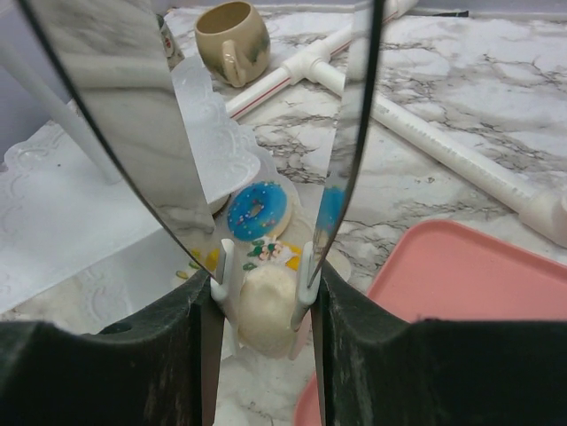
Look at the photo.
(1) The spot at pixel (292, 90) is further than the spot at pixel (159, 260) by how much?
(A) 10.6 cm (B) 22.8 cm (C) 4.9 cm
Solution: (A)
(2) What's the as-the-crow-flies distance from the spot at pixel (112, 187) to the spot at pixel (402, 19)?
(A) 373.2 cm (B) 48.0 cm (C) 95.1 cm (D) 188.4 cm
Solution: (B)
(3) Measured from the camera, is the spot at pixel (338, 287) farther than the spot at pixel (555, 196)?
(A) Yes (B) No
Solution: (B)
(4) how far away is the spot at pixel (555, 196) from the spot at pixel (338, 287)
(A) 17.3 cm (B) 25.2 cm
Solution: (B)
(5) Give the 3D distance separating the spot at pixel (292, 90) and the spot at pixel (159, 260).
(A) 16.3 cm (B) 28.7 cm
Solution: (B)
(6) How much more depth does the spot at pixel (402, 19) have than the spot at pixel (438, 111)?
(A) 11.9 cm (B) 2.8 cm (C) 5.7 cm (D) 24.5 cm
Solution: (A)
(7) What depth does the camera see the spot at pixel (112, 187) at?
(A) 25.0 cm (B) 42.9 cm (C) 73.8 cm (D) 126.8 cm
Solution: (A)
